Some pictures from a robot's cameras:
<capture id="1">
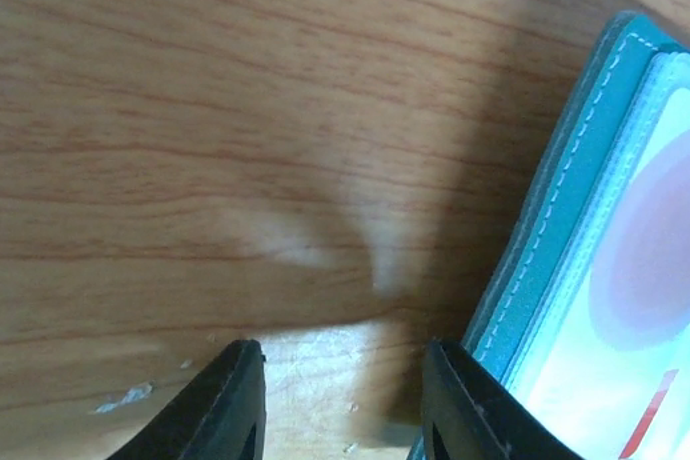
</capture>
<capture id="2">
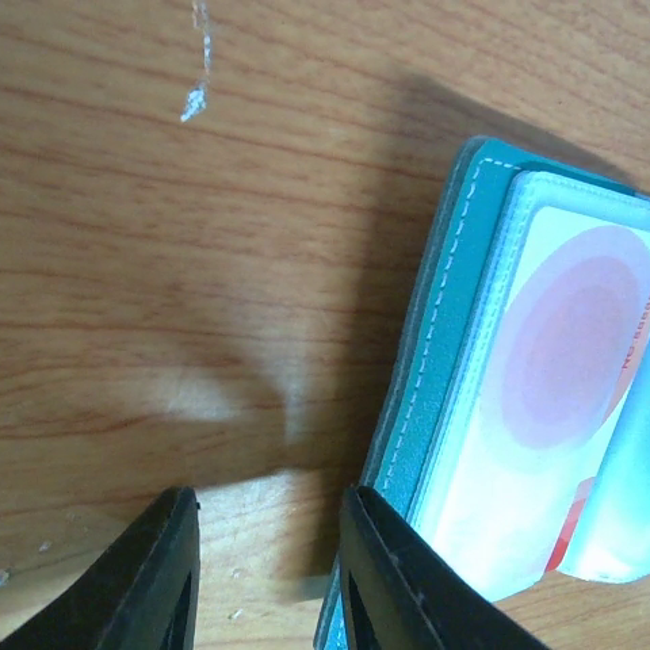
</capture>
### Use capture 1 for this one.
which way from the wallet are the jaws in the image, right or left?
left

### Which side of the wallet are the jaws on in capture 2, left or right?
left

